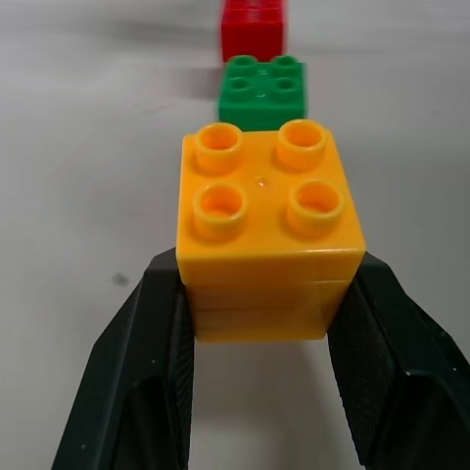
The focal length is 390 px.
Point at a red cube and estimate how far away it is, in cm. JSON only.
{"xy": [253, 27], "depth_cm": 17.4}
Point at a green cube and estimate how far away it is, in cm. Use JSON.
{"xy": [262, 90], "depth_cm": 13.7}
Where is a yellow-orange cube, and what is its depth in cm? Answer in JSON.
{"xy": [270, 225], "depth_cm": 7.0}
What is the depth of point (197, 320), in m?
0.082
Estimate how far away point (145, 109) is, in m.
0.196
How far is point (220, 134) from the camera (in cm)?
8.0
